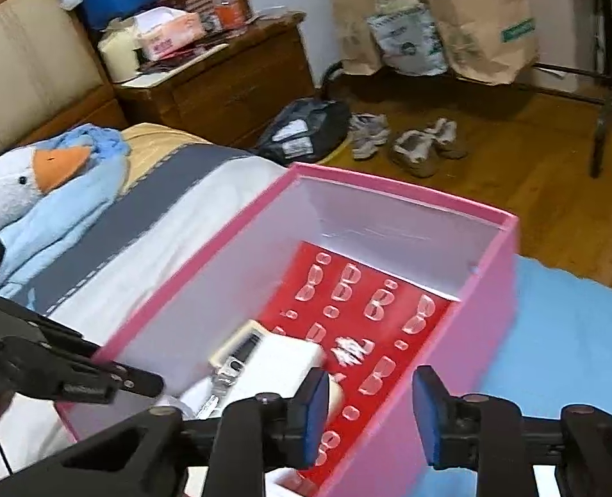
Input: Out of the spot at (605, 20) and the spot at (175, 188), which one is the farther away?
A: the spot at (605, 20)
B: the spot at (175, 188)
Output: A
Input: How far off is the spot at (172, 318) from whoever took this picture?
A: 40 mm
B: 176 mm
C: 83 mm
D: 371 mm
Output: D
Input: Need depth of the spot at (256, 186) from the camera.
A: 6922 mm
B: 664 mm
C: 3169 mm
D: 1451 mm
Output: B
